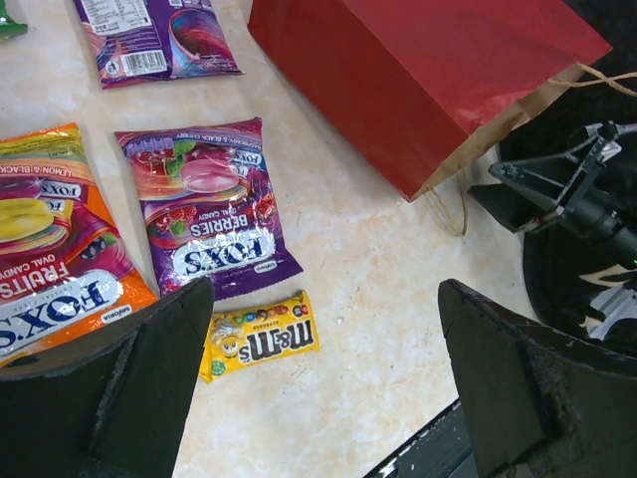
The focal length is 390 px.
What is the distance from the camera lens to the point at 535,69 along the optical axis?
1.149ft

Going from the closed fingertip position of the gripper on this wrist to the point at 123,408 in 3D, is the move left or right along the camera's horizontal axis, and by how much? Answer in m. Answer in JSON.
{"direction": "left", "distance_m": 0.045}

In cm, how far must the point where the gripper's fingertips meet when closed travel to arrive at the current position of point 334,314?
28.8

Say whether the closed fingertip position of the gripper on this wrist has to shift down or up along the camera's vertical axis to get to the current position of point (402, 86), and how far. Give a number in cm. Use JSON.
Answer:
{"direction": "up", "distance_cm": 14.6}

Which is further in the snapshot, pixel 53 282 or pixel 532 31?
pixel 532 31

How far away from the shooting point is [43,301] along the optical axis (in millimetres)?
281

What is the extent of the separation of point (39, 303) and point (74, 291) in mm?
23

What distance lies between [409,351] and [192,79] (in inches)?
15.35

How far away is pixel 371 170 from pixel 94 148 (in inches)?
11.87

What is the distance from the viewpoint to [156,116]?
368 mm

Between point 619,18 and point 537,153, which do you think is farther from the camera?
point 537,153

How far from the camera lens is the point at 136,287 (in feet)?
1.060

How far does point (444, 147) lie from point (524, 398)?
0.882 feet

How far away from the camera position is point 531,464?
3.26 inches

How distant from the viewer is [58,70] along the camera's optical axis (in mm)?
332

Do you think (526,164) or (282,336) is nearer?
(282,336)

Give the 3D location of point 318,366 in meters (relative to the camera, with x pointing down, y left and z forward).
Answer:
(0.134, 0.006, 0.410)

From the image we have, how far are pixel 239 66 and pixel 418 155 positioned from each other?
22.0 cm

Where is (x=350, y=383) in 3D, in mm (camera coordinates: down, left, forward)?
(159, -30, 427)

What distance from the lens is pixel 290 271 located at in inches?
15.44

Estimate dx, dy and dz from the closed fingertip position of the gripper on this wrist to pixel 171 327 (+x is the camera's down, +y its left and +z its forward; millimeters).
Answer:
(6, 45, -38)

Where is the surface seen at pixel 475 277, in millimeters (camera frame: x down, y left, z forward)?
(54, -216, 552)

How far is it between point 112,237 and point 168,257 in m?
0.047

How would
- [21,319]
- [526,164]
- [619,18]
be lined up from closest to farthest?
[21,319], [526,164], [619,18]

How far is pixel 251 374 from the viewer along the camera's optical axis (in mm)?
374

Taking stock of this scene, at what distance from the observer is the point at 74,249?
0.976 ft

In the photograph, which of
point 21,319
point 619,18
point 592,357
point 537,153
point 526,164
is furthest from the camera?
point 537,153
